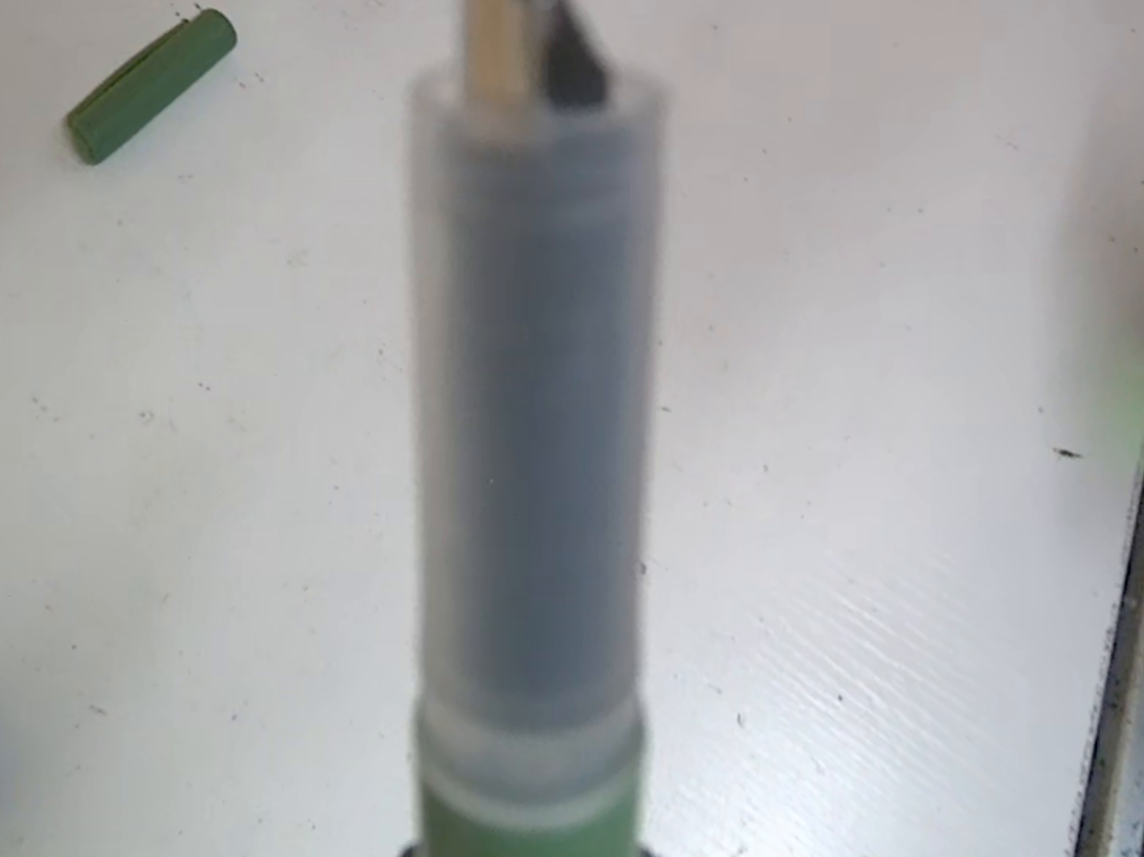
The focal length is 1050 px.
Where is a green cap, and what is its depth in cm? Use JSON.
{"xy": [151, 86], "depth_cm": 29.2}
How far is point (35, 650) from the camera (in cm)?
22.9
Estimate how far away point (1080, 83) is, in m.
0.421
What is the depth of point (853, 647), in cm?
28.2
